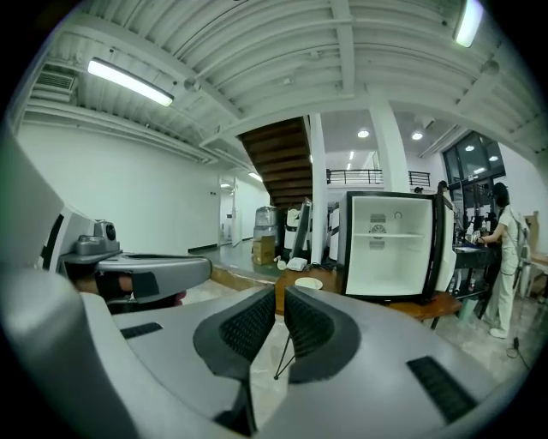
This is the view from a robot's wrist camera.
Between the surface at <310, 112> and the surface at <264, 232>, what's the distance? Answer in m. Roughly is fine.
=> 3.2 metres
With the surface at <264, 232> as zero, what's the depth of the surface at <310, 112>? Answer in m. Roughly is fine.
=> -1.6 metres
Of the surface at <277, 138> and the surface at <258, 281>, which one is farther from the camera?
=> the surface at <277, 138>
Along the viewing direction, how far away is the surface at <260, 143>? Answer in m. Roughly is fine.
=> 3.4 metres
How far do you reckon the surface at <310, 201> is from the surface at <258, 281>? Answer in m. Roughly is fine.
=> 1.8 metres
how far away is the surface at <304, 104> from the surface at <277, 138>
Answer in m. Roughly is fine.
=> 1.3 metres
